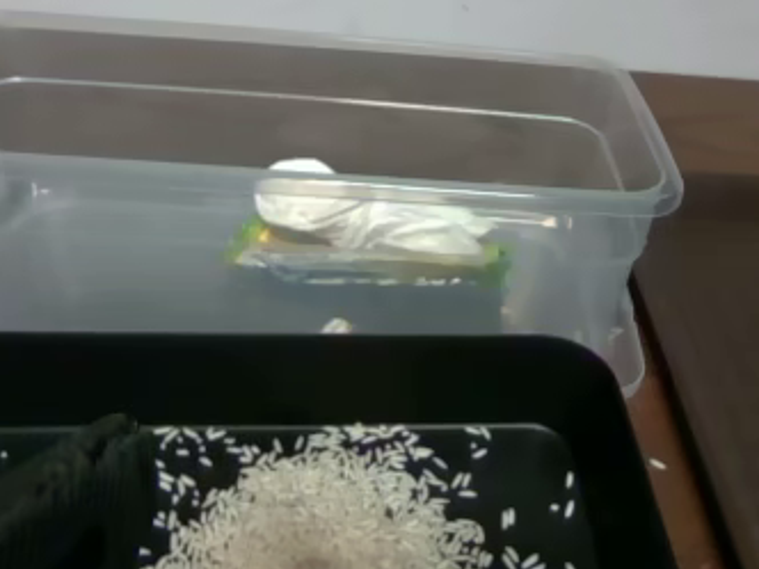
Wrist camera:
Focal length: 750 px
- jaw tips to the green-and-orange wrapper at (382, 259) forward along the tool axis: 6.5 in
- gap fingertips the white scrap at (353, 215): 7.0 in
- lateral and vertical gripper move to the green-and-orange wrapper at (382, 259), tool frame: Left by 1.2 in, down by 2.8 in
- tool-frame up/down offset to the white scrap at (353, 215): Down by 2.1 in
